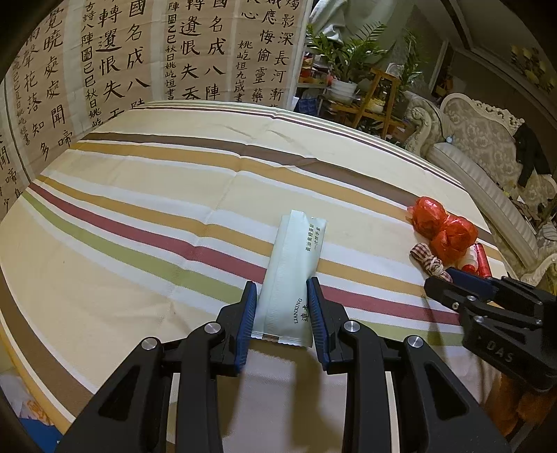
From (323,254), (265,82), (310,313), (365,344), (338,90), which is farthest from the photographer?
(338,90)

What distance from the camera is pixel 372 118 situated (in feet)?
3.461

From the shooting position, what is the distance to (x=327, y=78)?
3.444 feet

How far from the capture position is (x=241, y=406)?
0.084m

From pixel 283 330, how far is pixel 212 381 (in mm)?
60

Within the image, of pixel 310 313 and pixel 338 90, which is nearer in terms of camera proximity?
pixel 310 313

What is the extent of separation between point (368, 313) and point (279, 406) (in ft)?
0.275

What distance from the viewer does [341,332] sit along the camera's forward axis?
2.92 inches

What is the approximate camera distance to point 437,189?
0.278 metres

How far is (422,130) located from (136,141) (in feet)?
5.664

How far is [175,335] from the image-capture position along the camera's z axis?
0.102 meters

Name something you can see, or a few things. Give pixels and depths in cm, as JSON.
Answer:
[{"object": "pale green sachet", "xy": [291, 279], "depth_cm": 12.1}]

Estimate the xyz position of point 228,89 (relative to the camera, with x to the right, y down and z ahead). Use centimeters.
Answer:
(-21.9, -60.4, 72.0)

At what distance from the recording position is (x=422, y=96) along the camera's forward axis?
8.192 ft

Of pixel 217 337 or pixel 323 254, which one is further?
pixel 323 254

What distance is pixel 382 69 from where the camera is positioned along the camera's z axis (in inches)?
45.09

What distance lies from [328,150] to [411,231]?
155 millimetres

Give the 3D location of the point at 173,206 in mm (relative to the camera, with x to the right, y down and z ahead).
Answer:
(-91, -23, 163)
